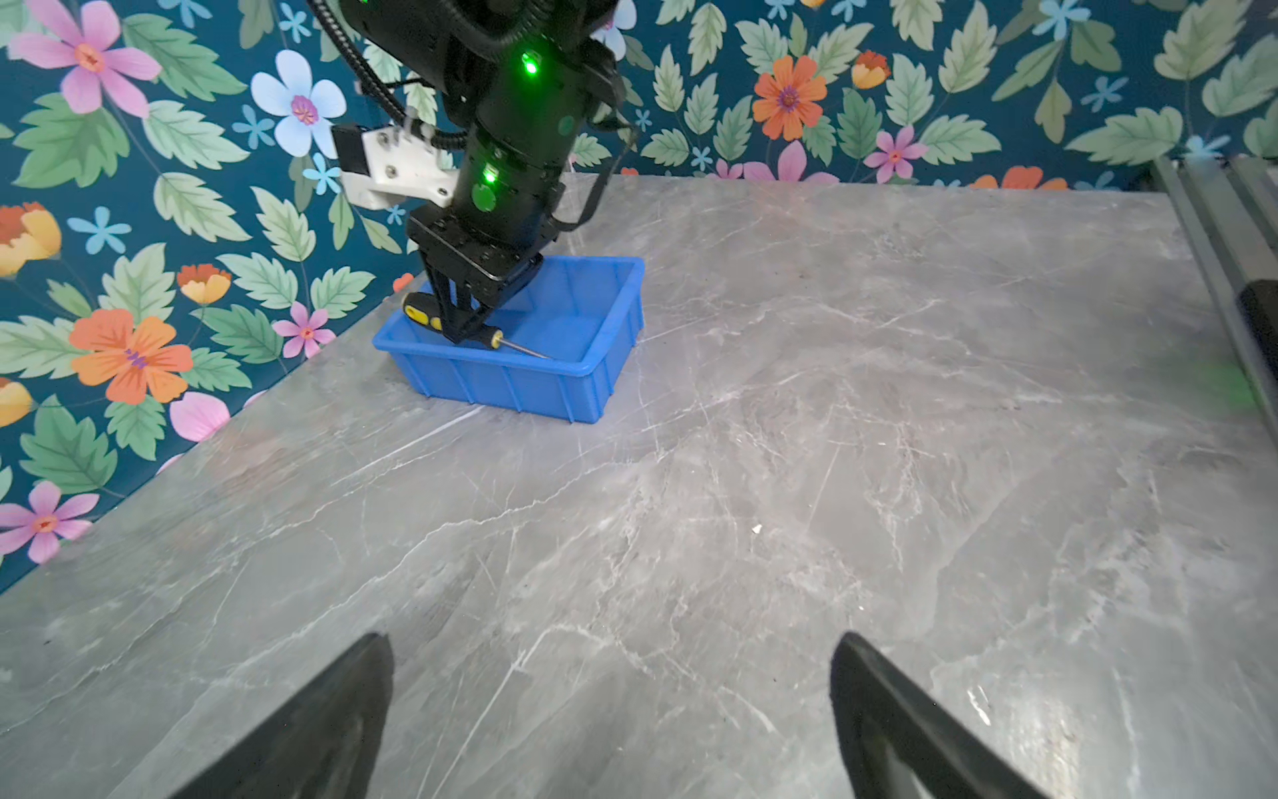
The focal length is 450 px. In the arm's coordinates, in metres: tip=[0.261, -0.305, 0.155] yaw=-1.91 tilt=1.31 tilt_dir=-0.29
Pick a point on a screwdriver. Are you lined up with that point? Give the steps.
Screwdriver: at (419, 303)
Spot straight below the gripper: (680, 796)
Gap right in the picture ~ -0.161 m
Gap up in the picture ~ 0.270 m
Picture right, in the arm's axes = (cos(yaw), sin(yaw)) = (cos(-1.91), sin(-1.91)) = (-0.333, -0.943)
Picture up, in the arm's axes = (-sin(yaw), cos(yaw)) = (0.943, -0.333)
Move = gap right * picture right + gap up * picture up = -0.161 * (-0.333, -0.943) + 0.270 * (0.943, -0.333) = (0.308, 0.062) m
Goal = tip + move = (0.261, -0.305) + (0.308, 0.062) = (0.569, -0.243) m
Distance to move = sqrt(0.308**2 + 0.062**2) = 0.314 m
Lined up (within 0.02 m)? 0.314 >= 0.02, so no
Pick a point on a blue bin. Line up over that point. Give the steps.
Blue bin: at (574, 317)
Spot straight below the gripper: (680, 796)
Gap right in the picture ~ -0.060 m
Gap up in the picture ~ 0.333 m
Picture right, in the arm's axes = (cos(yaw), sin(yaw)) = (cos(-1.91), sin(-1.91)) = (-0.333, -0.943)
Picture up, in the arm's axes = (-sin(yaw), cos(yaw)) = (0.943, -0.333)
Move = gap right * picture right + gap up * picture up = -0.060 * (-0.333, -0.943) + 0.333 * (0.943, -0.333) = (0.334, -0.054) m
Goal = tip + move = (0.261, -0.305) + (0.334, -0.054) = (0.595, -0.359) m
Distance to move = sqrt(0.334**2 + (-0.054)**2) = 0.338 m
Lined up to begin with (within 0.02 m)? 0.338 >= 0.02, so no
